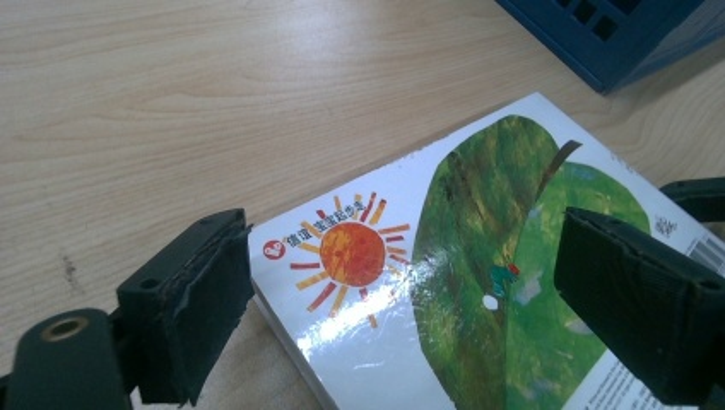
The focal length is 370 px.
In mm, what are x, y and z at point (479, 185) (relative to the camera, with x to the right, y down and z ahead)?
(49, -8, 156)

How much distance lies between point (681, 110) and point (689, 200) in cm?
12.4

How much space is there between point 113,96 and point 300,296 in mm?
126

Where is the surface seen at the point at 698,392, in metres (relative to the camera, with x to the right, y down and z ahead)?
(0.057, 0.032, 0.063)

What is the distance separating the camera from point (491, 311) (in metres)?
0.127

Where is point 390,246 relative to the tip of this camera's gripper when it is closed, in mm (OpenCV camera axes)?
(0, 8, 21)

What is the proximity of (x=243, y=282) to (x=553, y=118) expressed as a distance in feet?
0.563

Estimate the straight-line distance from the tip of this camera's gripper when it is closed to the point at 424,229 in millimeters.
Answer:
30

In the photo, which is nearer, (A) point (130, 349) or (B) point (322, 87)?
(A) point (130, 349)

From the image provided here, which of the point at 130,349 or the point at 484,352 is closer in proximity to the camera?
the point at 130,349

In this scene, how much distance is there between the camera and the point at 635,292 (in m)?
0.069

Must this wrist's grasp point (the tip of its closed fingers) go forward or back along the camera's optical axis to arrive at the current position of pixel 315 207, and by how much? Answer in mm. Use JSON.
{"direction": "forward", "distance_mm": 25}

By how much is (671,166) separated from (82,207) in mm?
304

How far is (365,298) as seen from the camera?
12.3 cm

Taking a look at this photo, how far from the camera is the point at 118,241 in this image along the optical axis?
0.132 m

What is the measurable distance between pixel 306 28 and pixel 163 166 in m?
0.118

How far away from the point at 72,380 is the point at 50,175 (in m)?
0.127

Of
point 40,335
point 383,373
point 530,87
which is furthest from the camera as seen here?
point 530,87

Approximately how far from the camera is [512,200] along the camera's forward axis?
0.155 meters

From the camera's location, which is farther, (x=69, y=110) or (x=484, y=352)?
(x=69, y=110)

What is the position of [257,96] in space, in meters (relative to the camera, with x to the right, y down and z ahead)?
(-0.051, -0.053, 0.180)

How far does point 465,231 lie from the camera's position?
0.467 ft

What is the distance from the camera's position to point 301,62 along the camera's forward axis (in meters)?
0.199

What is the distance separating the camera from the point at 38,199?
13.4 cm

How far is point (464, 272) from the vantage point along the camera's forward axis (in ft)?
0.437

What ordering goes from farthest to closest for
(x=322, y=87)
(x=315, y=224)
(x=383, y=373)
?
(x=322, y=87), (x=315, y=224), (x=383, y=373)

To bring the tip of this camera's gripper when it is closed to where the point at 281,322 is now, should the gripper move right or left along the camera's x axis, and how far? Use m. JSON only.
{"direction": "left", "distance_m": 0.035}
